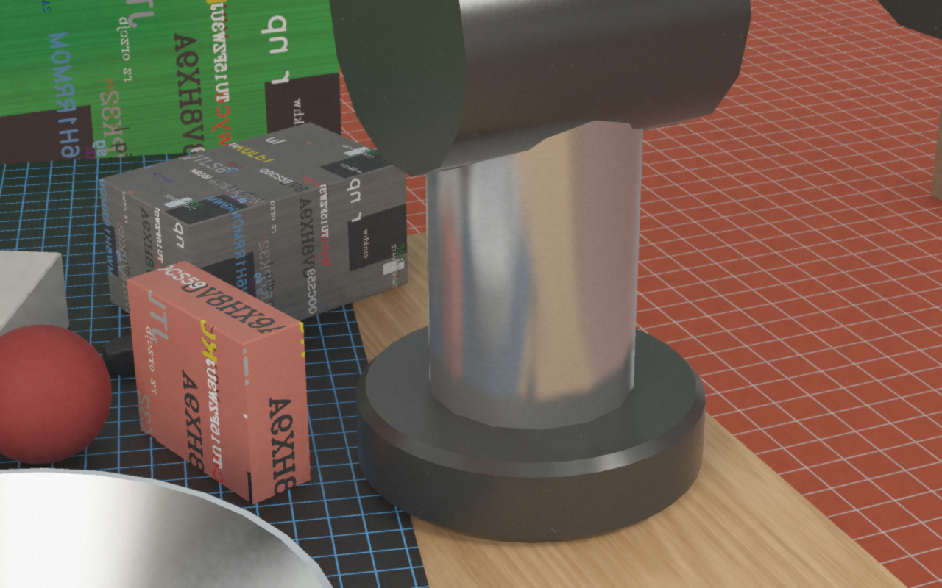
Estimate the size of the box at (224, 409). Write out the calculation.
Physical span ≈ 8.7 cm
Opposite edges: (212, 276), (232, 490)
Span in the image = sqrt((232 - 212)^2 + (490 - 276)^2) = 215 px
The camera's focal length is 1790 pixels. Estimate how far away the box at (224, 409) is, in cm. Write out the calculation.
Distance from the camera = focal length * physical span / span in the image = 1790 * 8.7 / 215 = 72.4 cm
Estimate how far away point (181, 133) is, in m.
1.18
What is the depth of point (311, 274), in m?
0.85
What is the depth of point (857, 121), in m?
2.96
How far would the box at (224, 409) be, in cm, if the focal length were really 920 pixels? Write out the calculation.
Distance from the camera = focal length * physical span / span in the image = 920 * 8.7 / 215 = 37.2 cm
